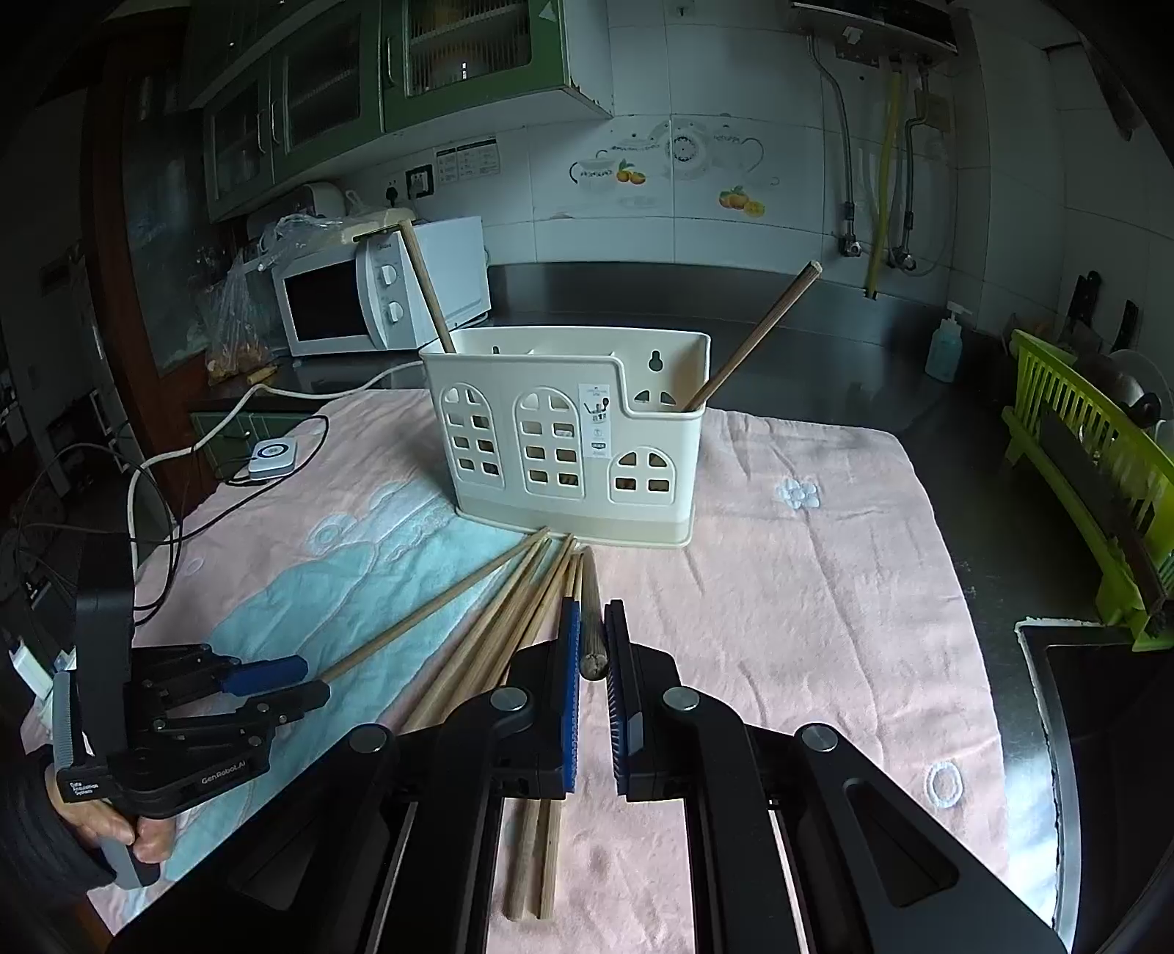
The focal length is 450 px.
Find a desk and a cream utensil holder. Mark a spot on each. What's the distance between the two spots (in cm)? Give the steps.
Desk: at (801, 379), depth ≈ 63.3 cm
Cream utensil holder: at (573, 439), depth ≈ 29.1 cm
Difference in the image plane ≈ 37.6 cm
Depth difference = 63.3 - 29.1 = 34.2 cm
Total distance = √(difference in the image plane² + depth difference²) = √(37.6² + 34.2²) = 50.8 cm
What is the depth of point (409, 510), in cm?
38.4
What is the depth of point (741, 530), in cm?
33.7
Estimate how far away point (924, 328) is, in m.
0.757
